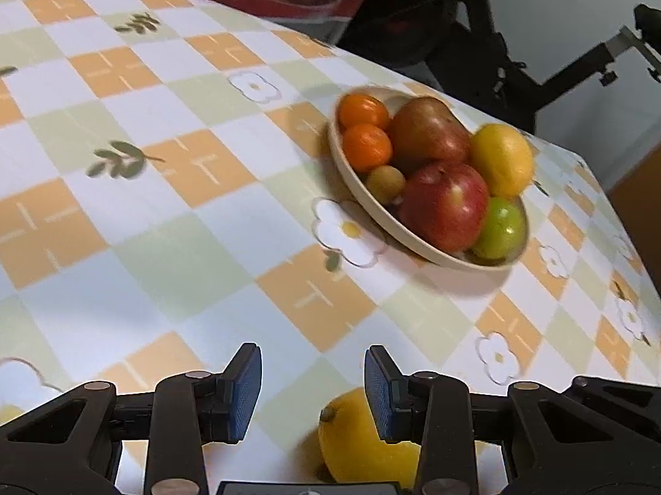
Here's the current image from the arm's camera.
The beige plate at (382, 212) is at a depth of 11 in.
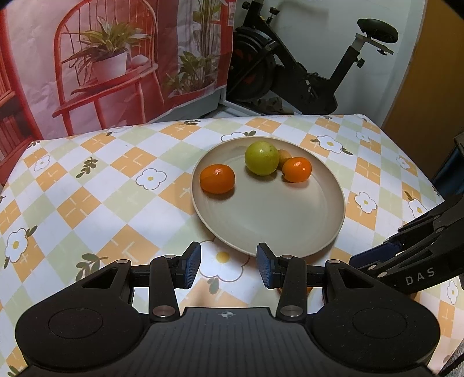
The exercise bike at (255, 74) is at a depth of 45 in.
